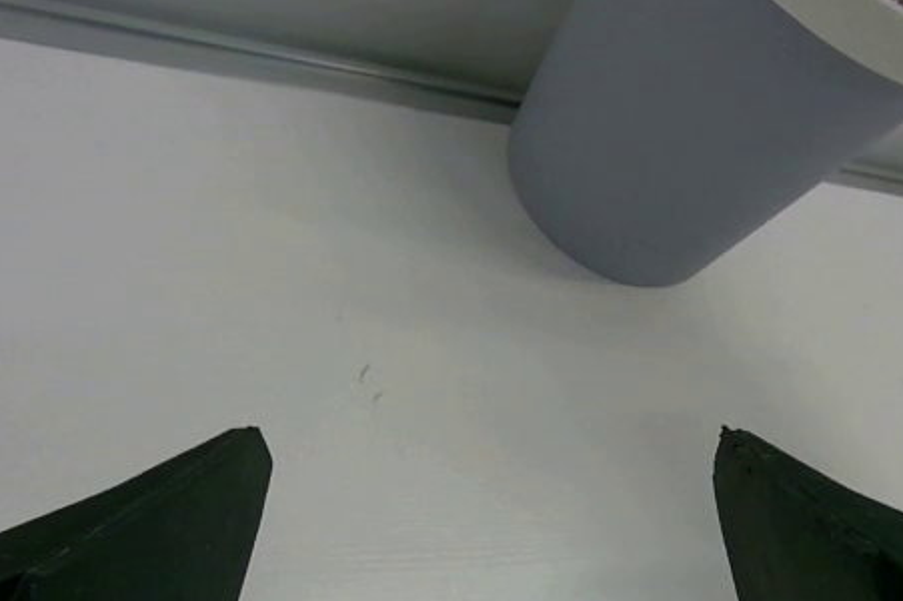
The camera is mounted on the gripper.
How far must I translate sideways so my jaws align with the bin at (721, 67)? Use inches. right by 4.5
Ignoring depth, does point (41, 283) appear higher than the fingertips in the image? yes
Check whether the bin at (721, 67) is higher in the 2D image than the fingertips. yes
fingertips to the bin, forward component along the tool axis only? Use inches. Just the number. 11.3
